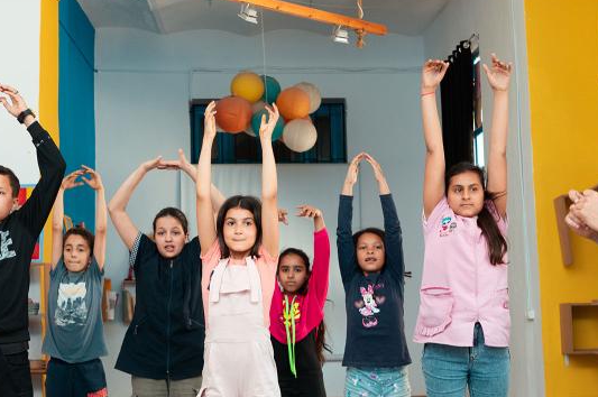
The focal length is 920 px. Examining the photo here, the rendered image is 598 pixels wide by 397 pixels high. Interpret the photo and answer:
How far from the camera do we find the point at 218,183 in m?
9.13

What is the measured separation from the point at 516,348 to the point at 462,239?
3.18 m

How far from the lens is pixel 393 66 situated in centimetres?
951

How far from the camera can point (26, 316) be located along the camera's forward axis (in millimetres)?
3256

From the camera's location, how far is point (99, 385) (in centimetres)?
386

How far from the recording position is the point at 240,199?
325cm

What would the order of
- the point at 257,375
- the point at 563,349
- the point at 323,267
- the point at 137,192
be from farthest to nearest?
the point at 137,192 > the point at 563,349 > the point at 323,267 > the point at 257,375

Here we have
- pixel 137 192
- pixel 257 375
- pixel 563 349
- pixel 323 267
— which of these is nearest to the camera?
pixel 257 375

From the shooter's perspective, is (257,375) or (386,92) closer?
(257,375)

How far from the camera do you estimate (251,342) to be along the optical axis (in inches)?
125

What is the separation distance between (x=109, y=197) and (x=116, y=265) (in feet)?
2.17

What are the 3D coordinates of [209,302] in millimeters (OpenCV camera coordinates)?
(-318, 367, 3216)

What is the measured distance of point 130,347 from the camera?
12.0ft

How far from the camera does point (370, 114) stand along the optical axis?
9406mm

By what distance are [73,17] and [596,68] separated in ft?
13.6

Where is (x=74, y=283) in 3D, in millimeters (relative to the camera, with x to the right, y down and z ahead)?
(-985, 370, 3947)

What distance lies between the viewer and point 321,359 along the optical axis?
4291mm

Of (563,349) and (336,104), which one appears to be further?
(336,104)

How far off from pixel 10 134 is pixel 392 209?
3.17 metres

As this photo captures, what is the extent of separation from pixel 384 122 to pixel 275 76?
119cm

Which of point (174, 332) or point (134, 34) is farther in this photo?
point (134, 34)

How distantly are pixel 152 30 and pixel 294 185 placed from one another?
2084mm

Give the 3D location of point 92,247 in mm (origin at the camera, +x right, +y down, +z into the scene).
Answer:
(-928, 218, 4057)
